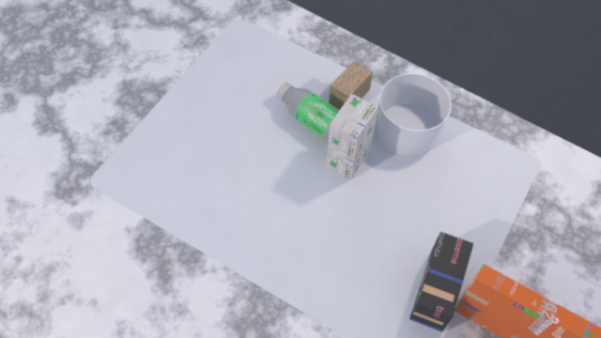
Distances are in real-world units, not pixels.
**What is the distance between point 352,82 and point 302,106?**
around 10 cm

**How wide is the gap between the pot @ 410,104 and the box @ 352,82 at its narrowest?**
around 4 cm

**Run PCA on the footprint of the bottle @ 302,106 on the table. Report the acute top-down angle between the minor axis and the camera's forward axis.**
around 42°

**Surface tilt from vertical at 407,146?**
around 5°

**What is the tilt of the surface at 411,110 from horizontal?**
around 1°

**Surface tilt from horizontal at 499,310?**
around 90°

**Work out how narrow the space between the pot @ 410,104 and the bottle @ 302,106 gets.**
around 4 cm

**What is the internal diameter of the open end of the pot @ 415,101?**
around 11 cm

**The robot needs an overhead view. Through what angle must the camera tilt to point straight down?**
around 31°

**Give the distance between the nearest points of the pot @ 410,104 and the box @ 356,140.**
around 2 cm

